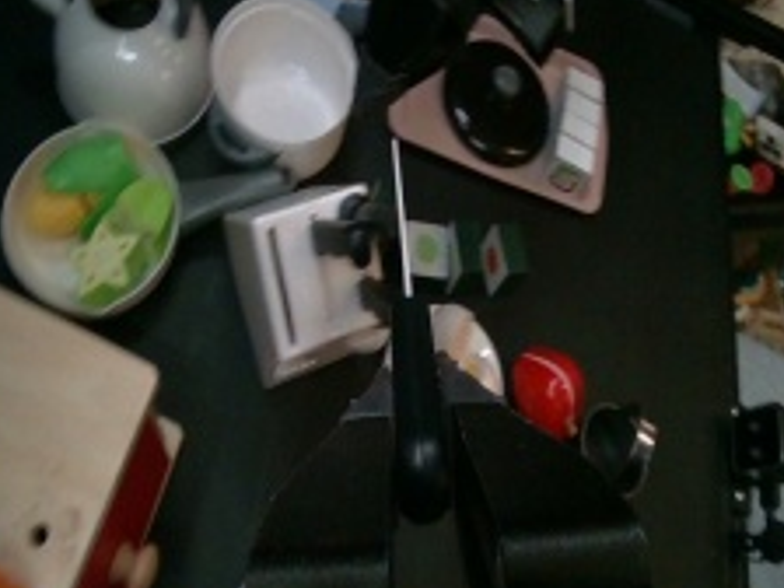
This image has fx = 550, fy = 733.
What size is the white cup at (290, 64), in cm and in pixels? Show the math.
True span ≈ 11.4 cm
Edges: (246, 142), (321, 11)
Span in pixels = √((321 - 246)² + (142 - 11)²) = 151 px
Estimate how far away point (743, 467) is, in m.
0.46
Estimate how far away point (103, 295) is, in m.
0.36
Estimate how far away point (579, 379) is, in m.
0.41
